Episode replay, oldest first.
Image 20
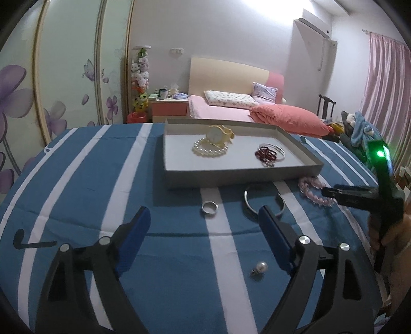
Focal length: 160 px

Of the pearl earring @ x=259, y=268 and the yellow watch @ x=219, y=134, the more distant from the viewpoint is the yellow watch.
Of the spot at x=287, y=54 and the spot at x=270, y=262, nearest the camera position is the spot at x=270, y=262.
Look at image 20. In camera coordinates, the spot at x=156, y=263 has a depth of 133mm.
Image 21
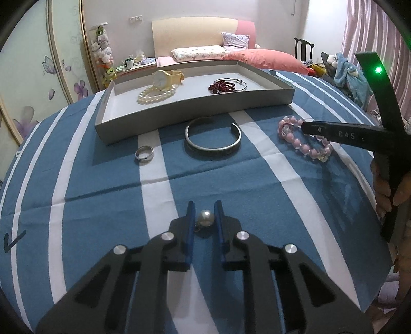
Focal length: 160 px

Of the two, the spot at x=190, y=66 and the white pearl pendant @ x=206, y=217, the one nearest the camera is the white pearl pendant @ x=206, y=217.
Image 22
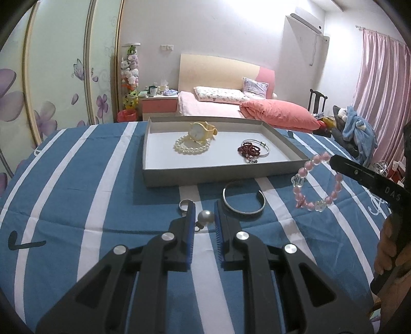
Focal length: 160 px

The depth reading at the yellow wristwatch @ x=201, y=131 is 322mm.
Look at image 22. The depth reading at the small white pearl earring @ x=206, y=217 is 112mm.
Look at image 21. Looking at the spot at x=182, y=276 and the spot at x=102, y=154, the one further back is the spot at x=102, y=154.
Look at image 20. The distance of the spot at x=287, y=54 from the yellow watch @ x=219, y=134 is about 2645mm.
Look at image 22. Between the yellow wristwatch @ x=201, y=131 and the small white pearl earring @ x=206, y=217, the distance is 238mm.
